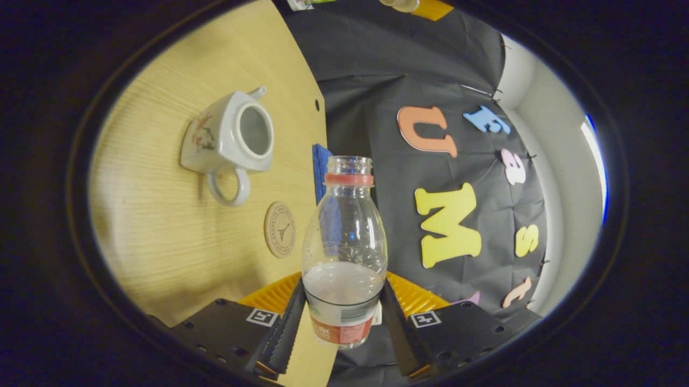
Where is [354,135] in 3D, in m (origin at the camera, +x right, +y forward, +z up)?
(0.039, 0.725, 0.313)

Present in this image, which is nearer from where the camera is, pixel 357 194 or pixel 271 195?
pixel 357 194

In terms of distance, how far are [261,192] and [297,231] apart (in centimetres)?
14.2

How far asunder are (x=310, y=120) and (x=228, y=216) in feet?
1.701

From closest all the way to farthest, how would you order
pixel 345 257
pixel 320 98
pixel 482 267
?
pixel 345 257, pixel 482 267, pixel 320 98

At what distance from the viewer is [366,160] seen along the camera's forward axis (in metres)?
0.106

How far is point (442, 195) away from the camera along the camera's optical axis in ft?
2.045

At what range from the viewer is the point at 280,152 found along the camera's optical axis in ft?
1.065

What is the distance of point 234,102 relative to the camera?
0.098 meters

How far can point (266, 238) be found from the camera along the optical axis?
0.778 ft

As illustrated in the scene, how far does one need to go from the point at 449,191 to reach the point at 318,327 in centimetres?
70.7

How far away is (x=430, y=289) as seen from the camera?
0.520m

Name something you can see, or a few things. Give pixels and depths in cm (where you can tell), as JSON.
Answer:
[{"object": "open teapot", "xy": [228, 142], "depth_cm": 9.7}, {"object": "blue towel", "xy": [320, 169], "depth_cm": 53.9}, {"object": "coaster", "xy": [280, 229], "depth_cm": 27.9}, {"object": "tilted water bottle", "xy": [344, 236]}]

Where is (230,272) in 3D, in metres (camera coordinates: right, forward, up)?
(-0.132, 0.147, -0.098)

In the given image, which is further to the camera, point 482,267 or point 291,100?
point 482,267

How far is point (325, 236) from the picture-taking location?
3.97 inches

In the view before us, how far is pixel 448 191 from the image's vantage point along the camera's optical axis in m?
0.627

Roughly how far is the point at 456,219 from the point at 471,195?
15.4 cm
